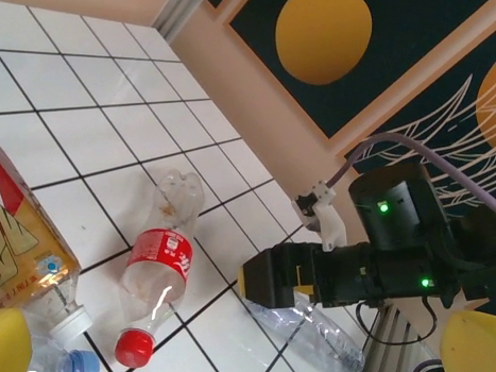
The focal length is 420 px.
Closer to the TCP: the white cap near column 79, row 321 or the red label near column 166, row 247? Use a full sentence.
The fingertips lie closer to one of the white cap near column 79, row 321 and the red label near column 166, row 247: the white cap.
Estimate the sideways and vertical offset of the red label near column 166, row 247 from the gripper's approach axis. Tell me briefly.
Go 6.4 cm to the left and 16.8 cm down.
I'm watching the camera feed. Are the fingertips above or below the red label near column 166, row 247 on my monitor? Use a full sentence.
In the photo, the fingertips are below the red label near column 166, row 247.
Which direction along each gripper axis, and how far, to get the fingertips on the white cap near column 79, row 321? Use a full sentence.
Move the gripper 11.8 cm to the left, 16.9 cm down and 16.9 cm forward.
